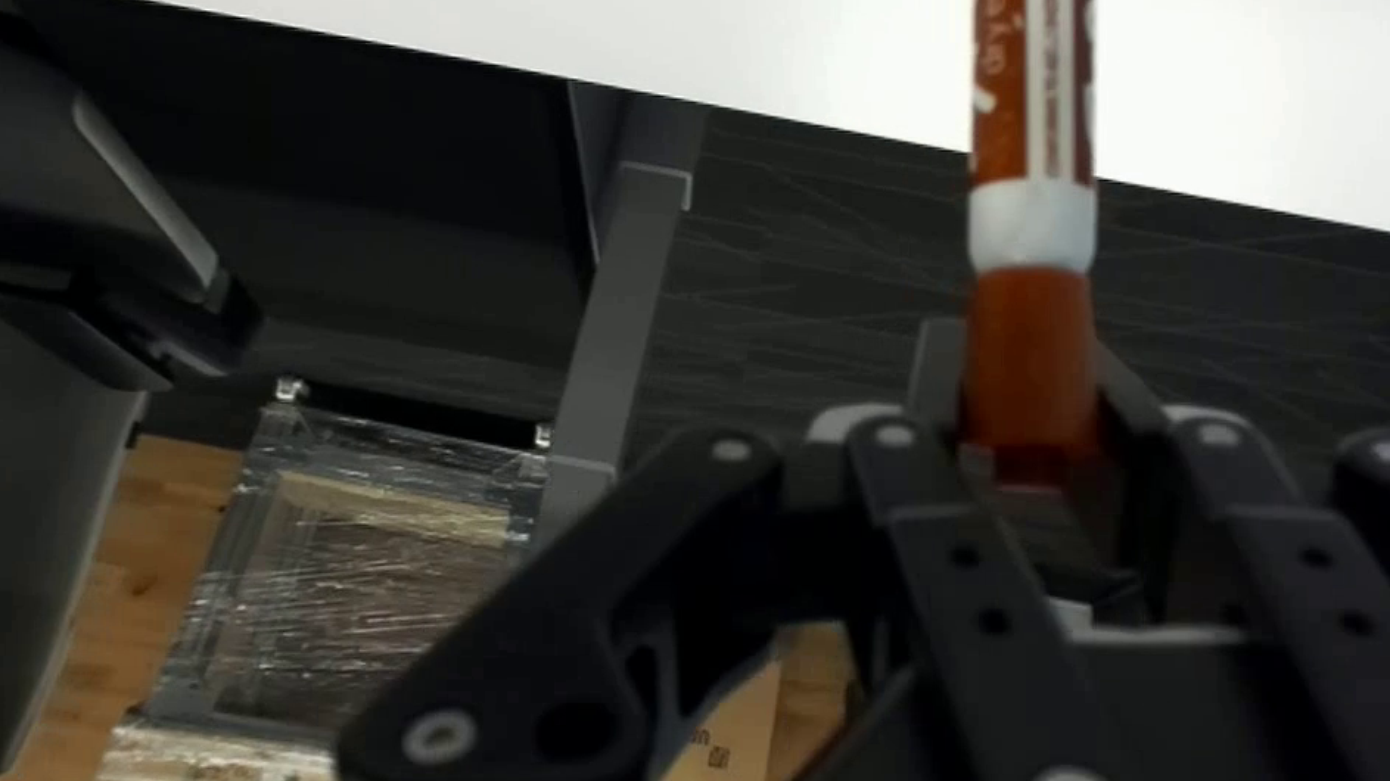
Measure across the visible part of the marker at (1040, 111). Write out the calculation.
Physical span ≈ 1.7 cm
Opposite edges: (971, 111), (1092, 112)
Apparent span = √((1092 − 971)² + (112 − 111)²) = 121 px
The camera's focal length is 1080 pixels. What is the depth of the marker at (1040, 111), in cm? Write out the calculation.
Distance = focal length × physical span / apparent span = 1080 × 1.7 / 121 = 15.2 cm
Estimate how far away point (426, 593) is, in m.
3.15
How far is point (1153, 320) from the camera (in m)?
2.10
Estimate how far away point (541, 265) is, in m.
1.01
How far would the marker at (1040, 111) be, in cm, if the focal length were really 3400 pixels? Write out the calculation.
Distance = focal length × physical span / apparent span = 3400 × 1.7 / 121 = 47.8 cm
